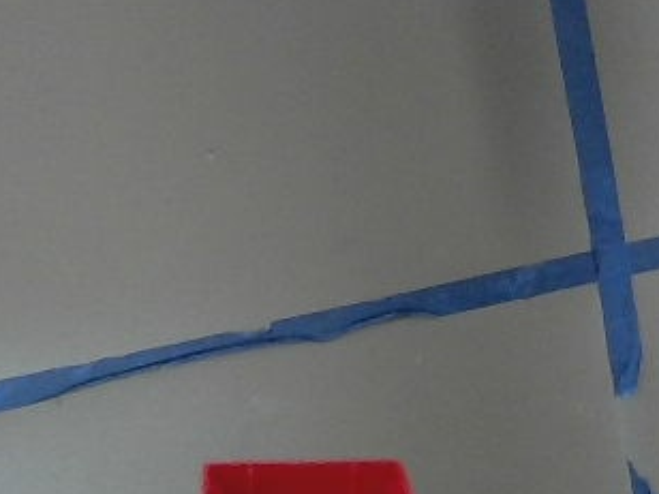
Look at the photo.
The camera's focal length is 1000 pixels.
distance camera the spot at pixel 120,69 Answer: 0.285 m
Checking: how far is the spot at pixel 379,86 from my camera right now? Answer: 0.293 m
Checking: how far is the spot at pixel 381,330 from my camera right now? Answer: 0.302 m
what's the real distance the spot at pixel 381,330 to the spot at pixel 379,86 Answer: 0.071 m
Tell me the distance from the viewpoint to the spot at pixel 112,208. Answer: 0.289 m
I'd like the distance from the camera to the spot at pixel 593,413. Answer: 0.312 m
